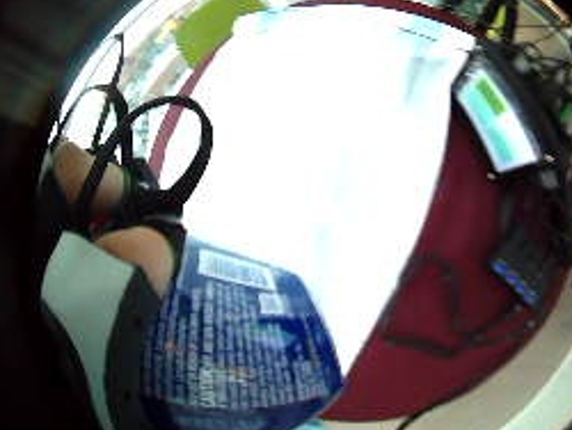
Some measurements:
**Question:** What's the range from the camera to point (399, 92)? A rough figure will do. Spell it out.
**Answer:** seventeen centimetres

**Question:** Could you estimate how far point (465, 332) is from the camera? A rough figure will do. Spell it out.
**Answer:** twelve centimetres

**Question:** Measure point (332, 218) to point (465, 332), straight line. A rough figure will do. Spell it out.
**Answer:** twenty-three centimetres

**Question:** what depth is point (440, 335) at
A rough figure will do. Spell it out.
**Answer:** fourteen centimetres

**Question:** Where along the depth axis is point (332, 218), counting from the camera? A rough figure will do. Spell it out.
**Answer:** twenty centimetres

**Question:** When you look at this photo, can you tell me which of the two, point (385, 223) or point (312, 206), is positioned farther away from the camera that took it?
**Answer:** point (312, 206)

